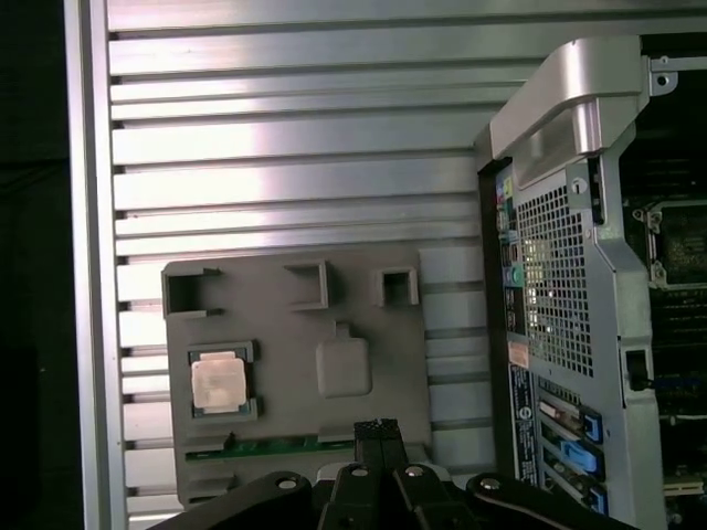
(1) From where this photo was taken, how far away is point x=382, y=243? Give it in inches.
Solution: 15.1 in
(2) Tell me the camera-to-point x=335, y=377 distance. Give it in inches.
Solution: 9.2 in
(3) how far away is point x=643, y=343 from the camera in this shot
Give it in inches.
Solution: 8.4 in
